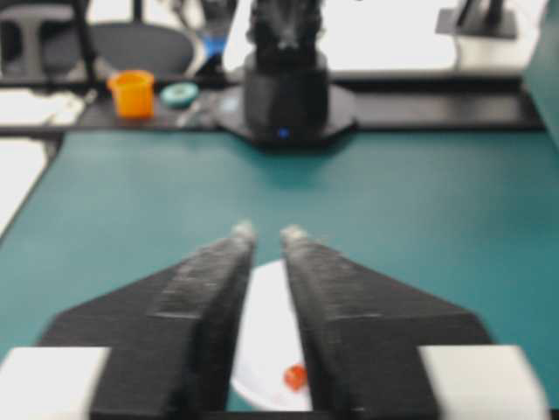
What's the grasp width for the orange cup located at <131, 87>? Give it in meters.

Maybe 0.060 meters.

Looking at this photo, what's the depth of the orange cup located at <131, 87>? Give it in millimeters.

I'd estimate 833 millimeters.

